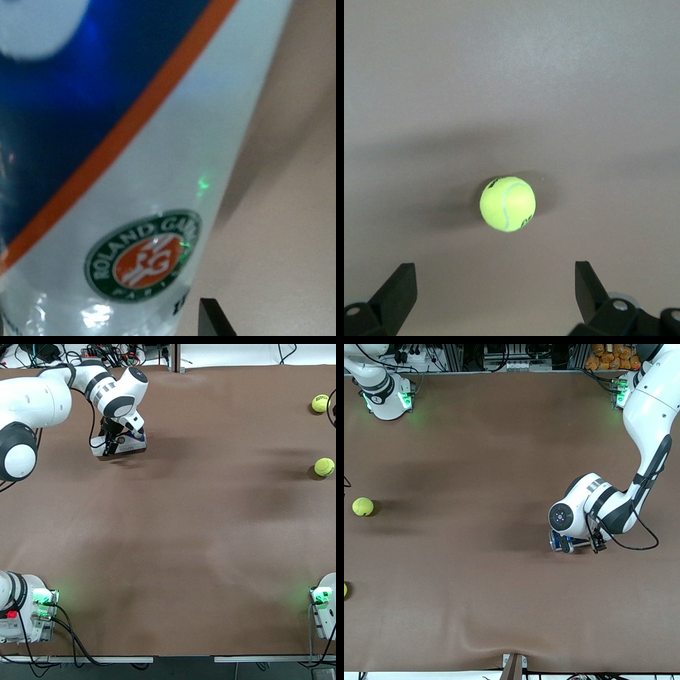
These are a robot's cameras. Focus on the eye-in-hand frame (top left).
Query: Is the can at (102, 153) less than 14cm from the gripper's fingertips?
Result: Yes.
